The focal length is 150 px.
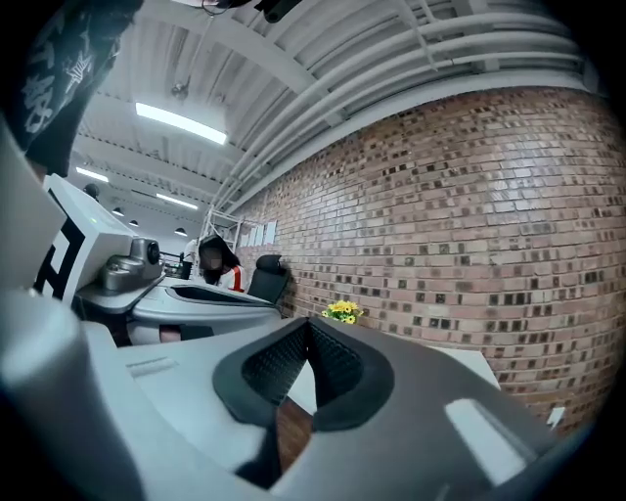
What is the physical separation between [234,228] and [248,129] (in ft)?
6.16

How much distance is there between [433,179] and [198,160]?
3.59 m

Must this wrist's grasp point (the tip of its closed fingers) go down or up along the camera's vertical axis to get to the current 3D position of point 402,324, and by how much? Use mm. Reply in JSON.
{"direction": "down", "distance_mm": 335}

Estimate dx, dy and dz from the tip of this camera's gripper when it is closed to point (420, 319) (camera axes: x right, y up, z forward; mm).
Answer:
(510, -294, 446)

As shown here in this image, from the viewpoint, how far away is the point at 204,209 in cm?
403.1

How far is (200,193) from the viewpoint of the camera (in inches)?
137.93

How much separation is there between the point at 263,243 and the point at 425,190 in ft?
5.40

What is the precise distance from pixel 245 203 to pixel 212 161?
1.08 metres

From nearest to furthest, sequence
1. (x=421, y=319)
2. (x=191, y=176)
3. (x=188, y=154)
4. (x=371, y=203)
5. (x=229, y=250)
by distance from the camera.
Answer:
(x=421, y=319), (x=371, y=203), (x=229, y=250), (x=188, y=154), (x=191, y=176)

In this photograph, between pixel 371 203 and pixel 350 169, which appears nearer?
pixel 371 203

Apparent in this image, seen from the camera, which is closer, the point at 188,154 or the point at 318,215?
the point at 318,215

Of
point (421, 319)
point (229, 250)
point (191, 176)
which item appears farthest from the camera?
point (191, 176)

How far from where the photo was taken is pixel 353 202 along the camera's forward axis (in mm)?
976

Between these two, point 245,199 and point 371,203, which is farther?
point 245,199

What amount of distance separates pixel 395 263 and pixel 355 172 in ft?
2.33

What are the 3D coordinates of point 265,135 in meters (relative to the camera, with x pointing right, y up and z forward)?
(-0.512, 1.223, 1.405)

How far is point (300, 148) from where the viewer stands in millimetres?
1706

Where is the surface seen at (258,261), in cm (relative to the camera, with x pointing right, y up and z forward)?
(-50.4, -16.5, 137.2)

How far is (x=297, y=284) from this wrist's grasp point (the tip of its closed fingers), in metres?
1.11

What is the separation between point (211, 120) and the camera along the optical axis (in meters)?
1.43

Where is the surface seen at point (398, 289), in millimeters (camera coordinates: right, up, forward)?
(436, -223, 662)

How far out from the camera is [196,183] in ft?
8.82

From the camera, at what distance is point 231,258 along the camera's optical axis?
3.305ft

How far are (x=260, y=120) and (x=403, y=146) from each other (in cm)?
173.9

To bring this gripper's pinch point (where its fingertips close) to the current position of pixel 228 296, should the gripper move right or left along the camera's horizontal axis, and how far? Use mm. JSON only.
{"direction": "left", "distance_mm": 70}

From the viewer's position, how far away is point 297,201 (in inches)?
56.82

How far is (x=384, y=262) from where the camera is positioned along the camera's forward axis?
745 millimetres
